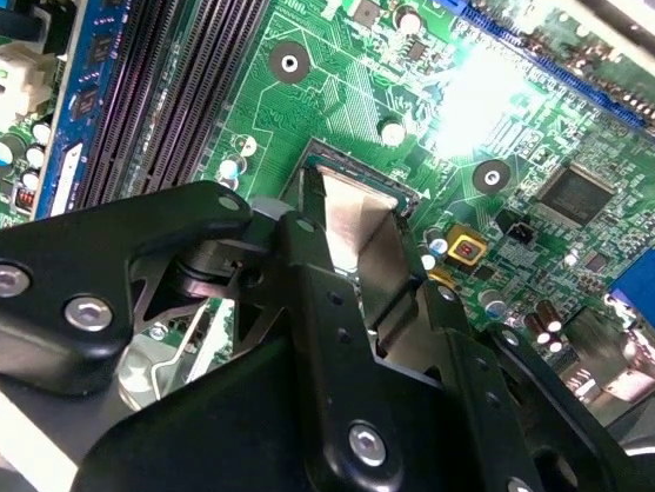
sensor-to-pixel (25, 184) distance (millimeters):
147
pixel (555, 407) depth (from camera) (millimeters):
106
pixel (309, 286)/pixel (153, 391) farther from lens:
pixel (153, 391)
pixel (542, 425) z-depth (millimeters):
107
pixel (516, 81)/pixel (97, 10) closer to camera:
pixel (97, 10)
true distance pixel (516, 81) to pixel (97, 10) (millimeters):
116
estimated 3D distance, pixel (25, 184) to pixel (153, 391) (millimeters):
87
